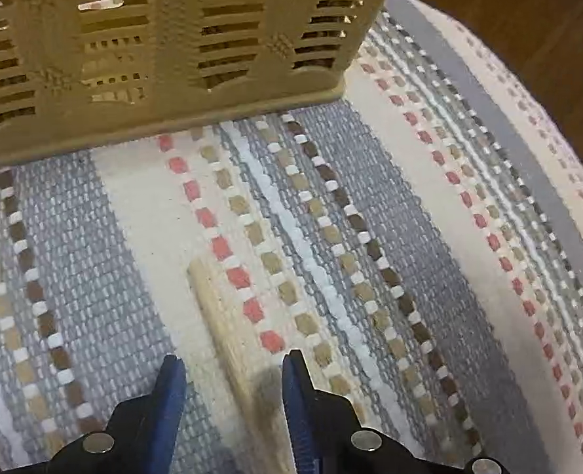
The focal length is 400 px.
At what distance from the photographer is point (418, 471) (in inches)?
2.63

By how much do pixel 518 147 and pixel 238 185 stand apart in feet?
0.628

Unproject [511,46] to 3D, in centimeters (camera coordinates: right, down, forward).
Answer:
(46.9, -39.8, 68.4)

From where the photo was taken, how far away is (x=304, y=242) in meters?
0.158

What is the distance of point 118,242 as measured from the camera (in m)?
0.137

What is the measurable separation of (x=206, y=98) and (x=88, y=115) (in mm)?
49

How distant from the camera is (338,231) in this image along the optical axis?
164 mm

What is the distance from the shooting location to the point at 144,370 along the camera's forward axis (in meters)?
0.121

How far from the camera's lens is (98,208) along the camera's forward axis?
14.0 cm

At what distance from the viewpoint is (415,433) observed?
0.453 ft

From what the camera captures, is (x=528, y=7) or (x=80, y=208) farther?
(x=528, y=7)

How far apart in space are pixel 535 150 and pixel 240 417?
0.824ft

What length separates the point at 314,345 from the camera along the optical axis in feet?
0.464

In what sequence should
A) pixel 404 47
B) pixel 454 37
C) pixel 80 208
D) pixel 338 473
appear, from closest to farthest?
pixel 338 473
pixel 80 208
pixel 404 47
pixel 454 37

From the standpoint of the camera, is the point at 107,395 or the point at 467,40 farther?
the point at 467,40

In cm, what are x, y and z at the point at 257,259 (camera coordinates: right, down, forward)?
(-1.3, 0.8, 15.0)

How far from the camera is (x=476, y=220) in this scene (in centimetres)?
19.2

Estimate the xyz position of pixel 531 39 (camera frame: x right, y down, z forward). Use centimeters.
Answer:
(52.3, -42.3, 67.1)

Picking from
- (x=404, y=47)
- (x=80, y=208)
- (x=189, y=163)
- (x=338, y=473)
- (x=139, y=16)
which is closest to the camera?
(x=338, y=473)

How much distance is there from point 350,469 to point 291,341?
7.2cm

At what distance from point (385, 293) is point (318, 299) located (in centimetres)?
3.0

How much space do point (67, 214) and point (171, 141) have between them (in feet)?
0.174

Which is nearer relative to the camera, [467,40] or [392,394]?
[392,394]
